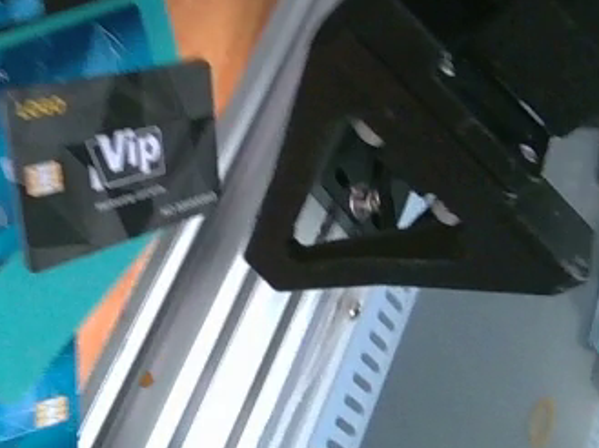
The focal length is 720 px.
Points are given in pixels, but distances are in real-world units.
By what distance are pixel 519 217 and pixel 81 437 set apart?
0.533 ft

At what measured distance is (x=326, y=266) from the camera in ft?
0.579

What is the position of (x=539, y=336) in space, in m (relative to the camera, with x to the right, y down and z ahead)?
(0.163, 0.077, 0.520)

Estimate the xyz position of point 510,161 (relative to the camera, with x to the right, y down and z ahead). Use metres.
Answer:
(0.036, -0.011, 0.131)

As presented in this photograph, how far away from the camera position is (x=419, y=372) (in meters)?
0.390

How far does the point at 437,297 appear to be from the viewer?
39.7 centimetres

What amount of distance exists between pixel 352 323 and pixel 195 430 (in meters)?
0.097

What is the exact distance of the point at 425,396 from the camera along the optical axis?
1.304 ft

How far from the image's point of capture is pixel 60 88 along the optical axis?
201 millimetres

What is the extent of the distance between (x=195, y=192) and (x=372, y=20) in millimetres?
136

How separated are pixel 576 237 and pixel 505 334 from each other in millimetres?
343

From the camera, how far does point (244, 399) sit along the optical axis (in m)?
0.283

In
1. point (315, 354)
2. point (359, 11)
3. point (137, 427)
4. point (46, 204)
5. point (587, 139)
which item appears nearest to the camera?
point (359, 11)

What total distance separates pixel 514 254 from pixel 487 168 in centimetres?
1.8

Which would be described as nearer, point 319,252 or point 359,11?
point 359,11

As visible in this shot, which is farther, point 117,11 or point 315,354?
point 315,354

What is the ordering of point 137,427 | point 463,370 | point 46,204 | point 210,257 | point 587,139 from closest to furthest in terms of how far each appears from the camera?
point 46,204 < point 137,427 < point 210,257 < point 463,370 < point 587,139

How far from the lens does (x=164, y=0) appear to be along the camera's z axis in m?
0.234

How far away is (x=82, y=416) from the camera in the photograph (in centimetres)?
22.6

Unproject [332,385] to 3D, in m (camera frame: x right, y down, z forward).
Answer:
(0.014, 0.072, 0.325)

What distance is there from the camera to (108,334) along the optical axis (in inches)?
9.01

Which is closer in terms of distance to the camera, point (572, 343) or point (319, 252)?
point (319, 252)
